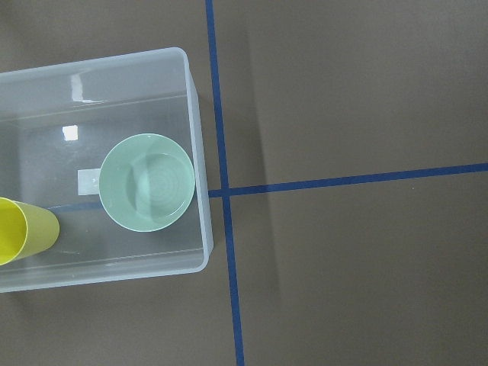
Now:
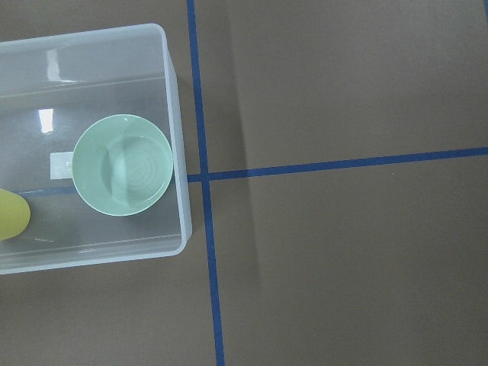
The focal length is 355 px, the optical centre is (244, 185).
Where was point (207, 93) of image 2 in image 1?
[227, 110]
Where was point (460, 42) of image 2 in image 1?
[480, 54]
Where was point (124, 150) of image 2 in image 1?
[148, 167]
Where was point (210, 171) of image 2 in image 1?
[230, 186]
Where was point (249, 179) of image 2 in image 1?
[269, 194]
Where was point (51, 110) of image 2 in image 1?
[79, 129]
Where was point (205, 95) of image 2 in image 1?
[225, 112]
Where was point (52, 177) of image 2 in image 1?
[79, 193]
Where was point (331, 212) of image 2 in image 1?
[350, 227]
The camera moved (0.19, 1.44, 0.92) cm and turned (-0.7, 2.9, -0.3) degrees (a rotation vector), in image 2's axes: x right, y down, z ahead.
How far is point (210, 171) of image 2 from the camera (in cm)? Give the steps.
Same point in image 1: (230, 186)
Lens distortion: small
With the camera's turn undone = (230, 186) rotated by (0.7, -2.9, 0.3) degrees = (212, 182)
Disparity in y = 182 - 171 = 11 px
Pixels from centre = 182 - 185 = -3 px
Depth = (focal length * move down - pixels from centre * move ahead) / disparity = (355 * 1.44 - (-3) * 0.92) / 11 = (511.2 - (-2.76)) / 11 = 513.96 / 11 = 46.7 cm
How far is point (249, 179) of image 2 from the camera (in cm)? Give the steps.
Same point in image 1: (269, 194)
Lens distortion: small
With the camera's turn undone = (269, 194) rotated by (0.7, -2.9, 0.3) degrees = (251, 190)
Disparity in y = 190 - 179 = 11 px
Pixels from centre = 190 - 185 = 5 px
Depth = (focal length * move down - pixels from centre * move ahead) / disparity = (355 * 1.44 - 5 * 0.92) / 11 = (511.2 - 4.6) / 11 = 506.6 / 11 = 46.1 cm
